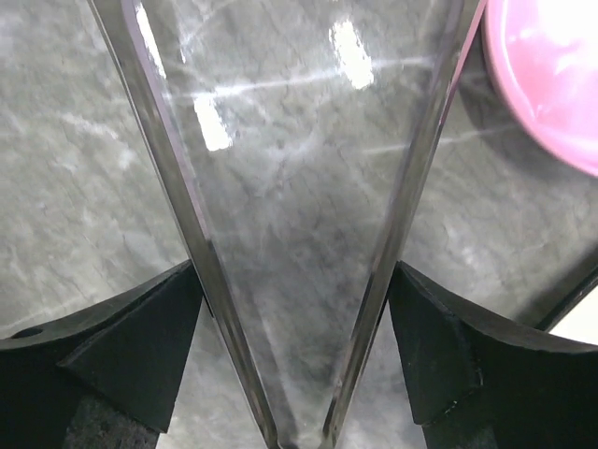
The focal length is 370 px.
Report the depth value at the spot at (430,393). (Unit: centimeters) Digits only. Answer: 9.8
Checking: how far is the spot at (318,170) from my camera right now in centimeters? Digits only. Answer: 14.1
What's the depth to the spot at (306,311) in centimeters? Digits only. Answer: 15.8
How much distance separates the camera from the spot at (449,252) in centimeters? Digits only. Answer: 14.9
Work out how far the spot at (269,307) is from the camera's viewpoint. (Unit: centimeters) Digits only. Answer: 15.7
